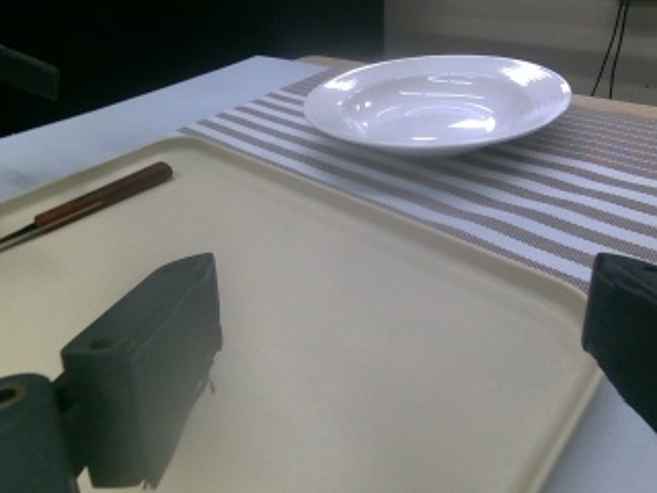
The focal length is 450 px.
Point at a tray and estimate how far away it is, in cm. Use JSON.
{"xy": [337, 309], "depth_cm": 22.0}
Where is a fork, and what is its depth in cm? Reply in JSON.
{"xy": [60, 220], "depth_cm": 30.6}
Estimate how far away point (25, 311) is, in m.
0.241
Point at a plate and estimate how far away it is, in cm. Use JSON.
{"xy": [440, 99], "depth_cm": 41.8}
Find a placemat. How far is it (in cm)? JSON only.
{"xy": [645, 194], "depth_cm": 28.0}
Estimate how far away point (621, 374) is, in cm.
8.5
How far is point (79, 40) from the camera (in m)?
0.739
